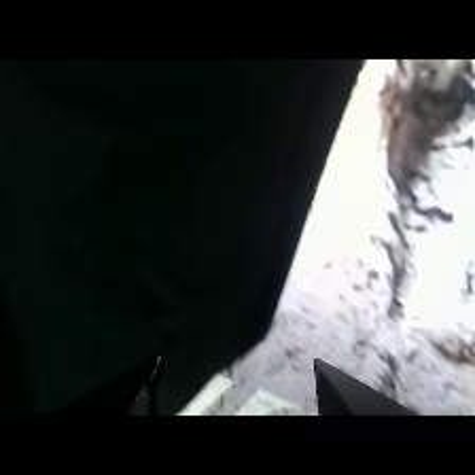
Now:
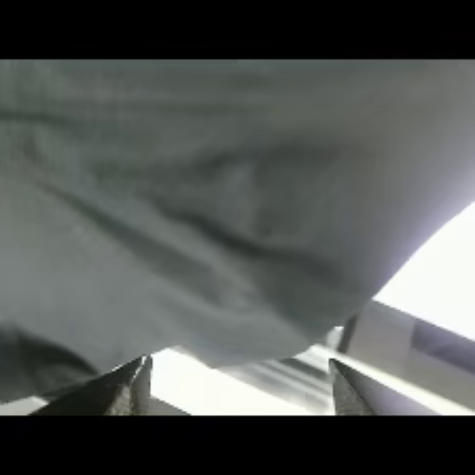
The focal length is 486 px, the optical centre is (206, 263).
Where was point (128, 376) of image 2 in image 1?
on the gripper
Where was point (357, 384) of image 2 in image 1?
on the gripper
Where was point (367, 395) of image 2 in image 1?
on the gripper
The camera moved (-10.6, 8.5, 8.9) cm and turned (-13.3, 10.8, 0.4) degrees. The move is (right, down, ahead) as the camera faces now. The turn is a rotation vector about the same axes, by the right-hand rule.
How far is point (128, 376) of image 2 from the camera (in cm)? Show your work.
Same point in image 1: it moves with the camera, so can't triangulate
Estimated depth: about 17.0 cm
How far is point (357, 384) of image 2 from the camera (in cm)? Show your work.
Same point in image 1: it moves with the camera, so can't triangulate
Estimated depth: about 16.1 cm
